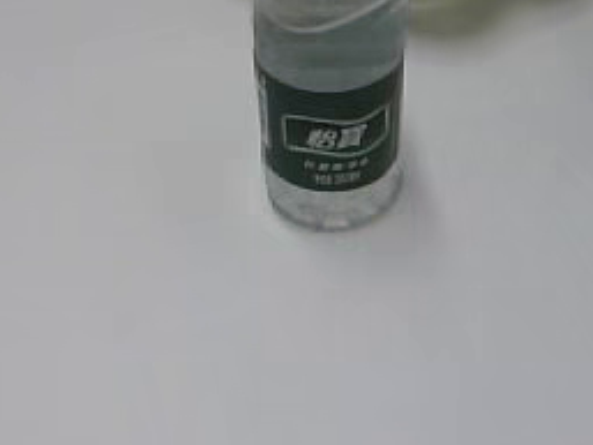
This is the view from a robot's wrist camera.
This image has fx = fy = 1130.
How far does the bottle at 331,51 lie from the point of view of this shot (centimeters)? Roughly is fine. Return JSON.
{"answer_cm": 42}
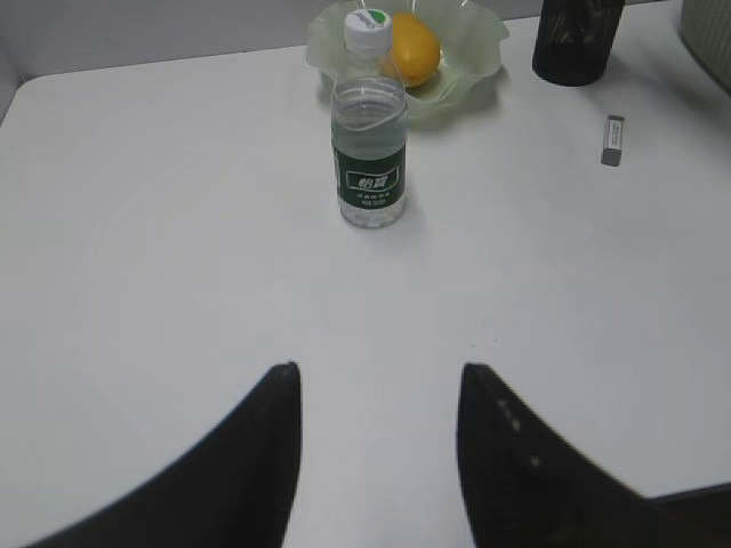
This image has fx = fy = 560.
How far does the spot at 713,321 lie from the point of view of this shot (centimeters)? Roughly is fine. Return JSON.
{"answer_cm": 41}
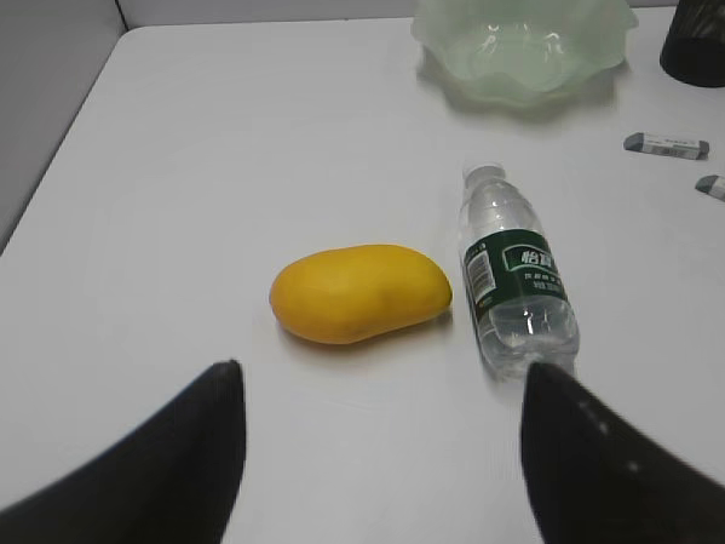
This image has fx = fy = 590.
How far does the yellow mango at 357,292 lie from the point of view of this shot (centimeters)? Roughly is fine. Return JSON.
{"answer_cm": 37}
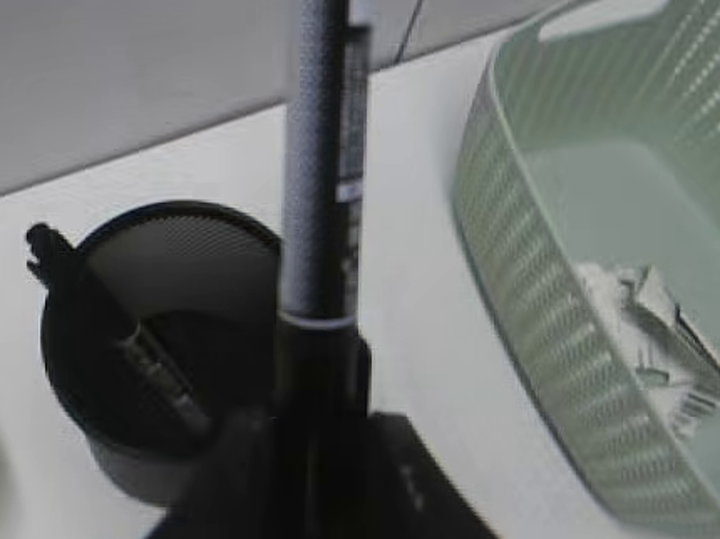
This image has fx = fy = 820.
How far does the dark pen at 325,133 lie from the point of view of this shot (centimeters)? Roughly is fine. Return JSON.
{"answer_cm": 10}
